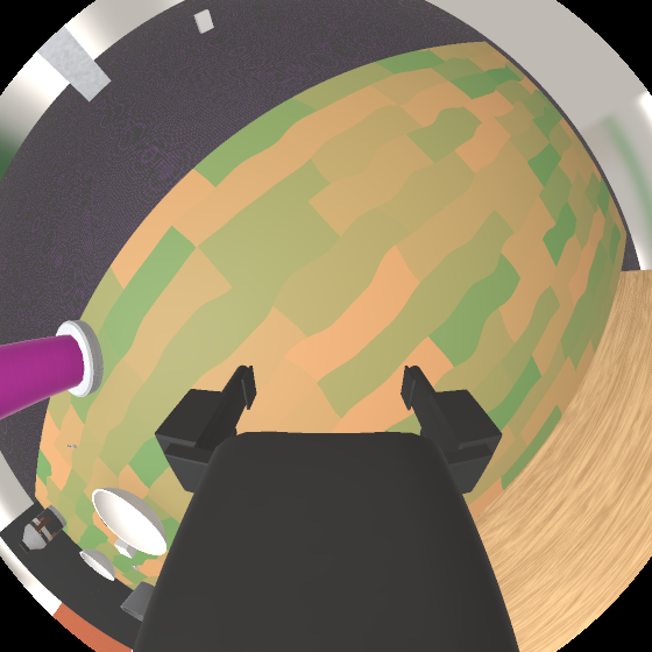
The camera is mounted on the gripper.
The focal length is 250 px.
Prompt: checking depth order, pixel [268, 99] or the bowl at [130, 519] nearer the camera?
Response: The bowl at [130, 519] is closer to the camera.

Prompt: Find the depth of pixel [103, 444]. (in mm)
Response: It's roughly 202 millimetres from the lens.

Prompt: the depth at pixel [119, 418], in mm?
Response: Depth: 202 millimetres.

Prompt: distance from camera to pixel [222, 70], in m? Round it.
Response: About 0.97 metres from the camera.

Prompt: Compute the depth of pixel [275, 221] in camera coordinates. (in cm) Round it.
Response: I'd estimate 20 centimetres.

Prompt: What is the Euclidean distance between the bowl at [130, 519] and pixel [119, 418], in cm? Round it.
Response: 19 centimetres

